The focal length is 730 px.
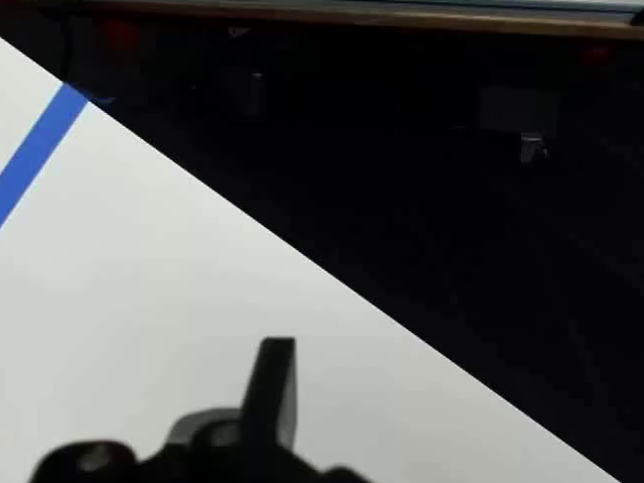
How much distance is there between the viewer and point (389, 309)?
4.334 ft

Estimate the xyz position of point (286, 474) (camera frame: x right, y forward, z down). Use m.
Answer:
(-0.005, 0.099, 0.032)

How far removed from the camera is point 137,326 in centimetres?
56.5

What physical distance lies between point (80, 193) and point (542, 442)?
15.78 inches

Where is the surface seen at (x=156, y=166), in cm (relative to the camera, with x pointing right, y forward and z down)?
(-12.6, 56.6, -5.7)

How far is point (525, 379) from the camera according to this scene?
1.297m

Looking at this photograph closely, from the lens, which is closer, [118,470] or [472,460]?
[118,470]

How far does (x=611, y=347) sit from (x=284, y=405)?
1275mm

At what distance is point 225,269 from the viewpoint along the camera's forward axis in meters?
0.560

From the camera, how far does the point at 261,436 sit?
11.6cm

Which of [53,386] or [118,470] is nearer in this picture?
[118,470]

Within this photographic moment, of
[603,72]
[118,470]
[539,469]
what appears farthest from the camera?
[603,72]

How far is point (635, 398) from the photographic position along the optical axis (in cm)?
127.6

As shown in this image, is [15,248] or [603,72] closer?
[15,248]

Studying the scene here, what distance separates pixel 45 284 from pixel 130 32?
2.924 ft

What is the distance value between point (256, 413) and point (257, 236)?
0.436 metres

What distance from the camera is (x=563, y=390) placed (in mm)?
1290

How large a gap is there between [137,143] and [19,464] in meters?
0.268

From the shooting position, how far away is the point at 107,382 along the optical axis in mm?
567

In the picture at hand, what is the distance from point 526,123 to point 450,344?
411 millimetres

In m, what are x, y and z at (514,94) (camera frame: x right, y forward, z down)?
(0.327, 1.237, -0.248)

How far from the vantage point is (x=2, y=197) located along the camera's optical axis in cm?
57.4

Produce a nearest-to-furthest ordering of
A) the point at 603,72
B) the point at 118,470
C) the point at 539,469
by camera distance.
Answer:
the point at 118,470
the point at 539,469
the point at 603,72
